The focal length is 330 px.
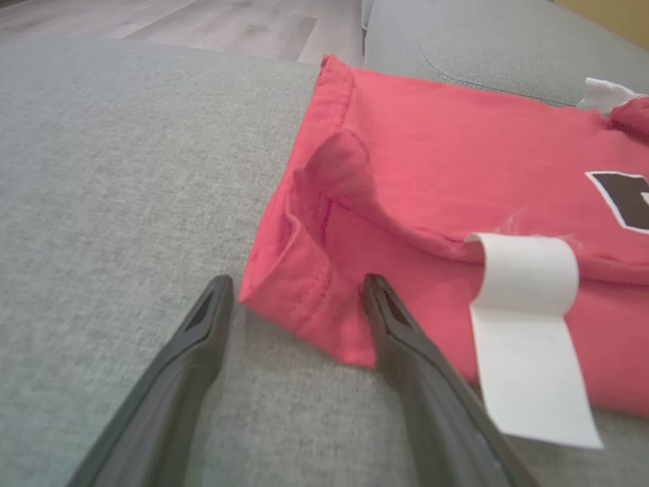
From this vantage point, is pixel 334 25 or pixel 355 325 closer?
pixel 355 325

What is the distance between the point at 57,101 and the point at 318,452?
8.30 inches

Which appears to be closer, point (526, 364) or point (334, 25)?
point (526, 364)

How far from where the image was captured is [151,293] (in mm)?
93

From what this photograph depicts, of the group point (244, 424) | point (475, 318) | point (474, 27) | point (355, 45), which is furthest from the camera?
point (355, 45)

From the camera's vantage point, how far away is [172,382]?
6.4 cm

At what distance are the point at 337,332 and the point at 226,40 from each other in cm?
167.8

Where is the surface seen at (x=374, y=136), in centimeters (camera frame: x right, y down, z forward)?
(2.5, -5.5, 17.6)

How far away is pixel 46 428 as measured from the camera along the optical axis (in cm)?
6.6

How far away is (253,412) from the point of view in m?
0.076

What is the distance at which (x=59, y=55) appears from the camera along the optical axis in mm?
221

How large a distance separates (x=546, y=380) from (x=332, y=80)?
15.5 cm

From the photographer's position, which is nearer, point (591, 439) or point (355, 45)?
point (591, 439)

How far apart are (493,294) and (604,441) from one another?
4.5cm

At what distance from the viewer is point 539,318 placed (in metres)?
0.092

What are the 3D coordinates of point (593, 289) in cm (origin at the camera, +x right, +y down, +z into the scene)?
(8.2, 1.4, 10.5)

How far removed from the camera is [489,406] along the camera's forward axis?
78 millimetres

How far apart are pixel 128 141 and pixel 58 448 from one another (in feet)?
0.411

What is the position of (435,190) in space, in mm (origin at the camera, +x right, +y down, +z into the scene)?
(47, -22, 146)

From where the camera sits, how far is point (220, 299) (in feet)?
0.285

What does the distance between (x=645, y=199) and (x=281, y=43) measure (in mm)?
1633

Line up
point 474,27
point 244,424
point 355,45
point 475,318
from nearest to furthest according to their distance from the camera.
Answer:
point 244,424 → point 475,318 → point 474,27 → point 355,45

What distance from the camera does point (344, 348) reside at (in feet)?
0.295
